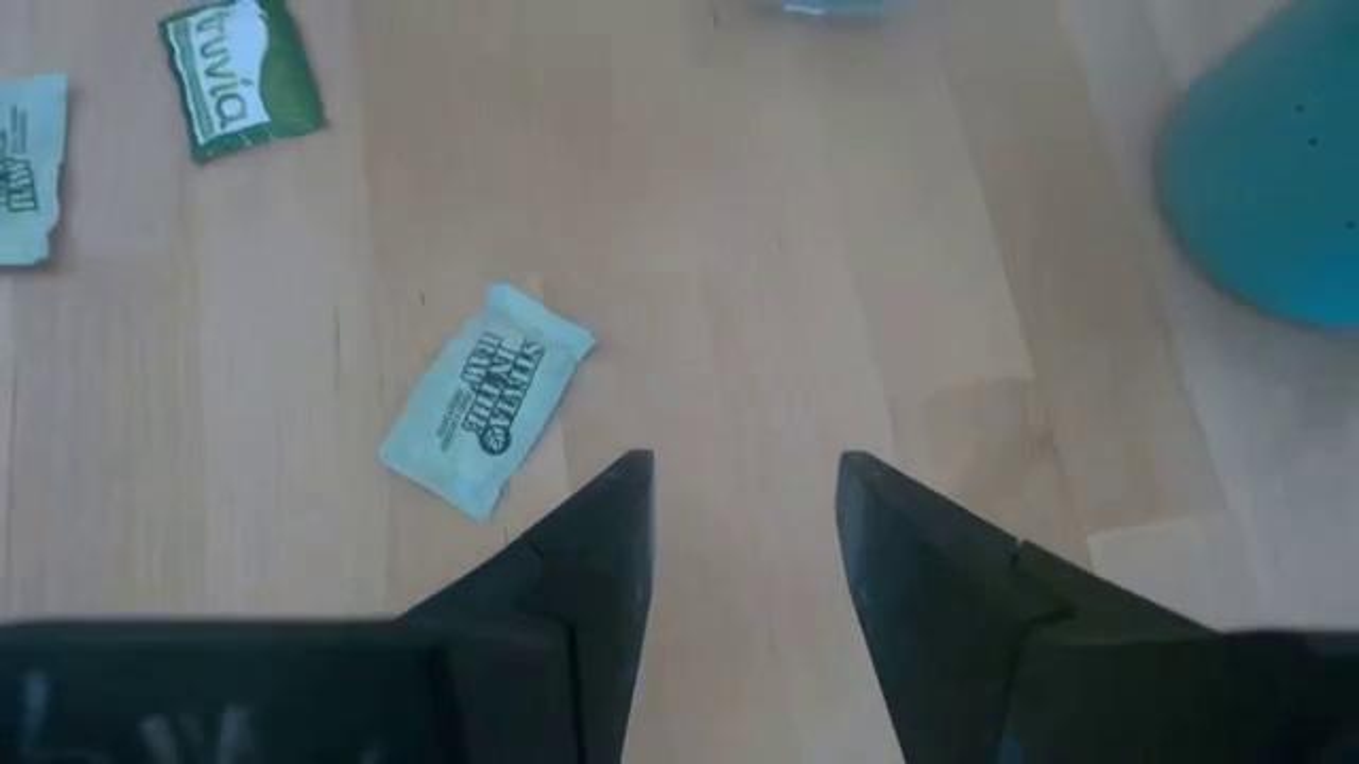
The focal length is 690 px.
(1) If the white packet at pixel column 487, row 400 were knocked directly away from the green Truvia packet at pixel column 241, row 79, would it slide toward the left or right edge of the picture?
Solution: right
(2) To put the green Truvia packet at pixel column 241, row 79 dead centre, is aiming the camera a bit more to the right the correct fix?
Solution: no
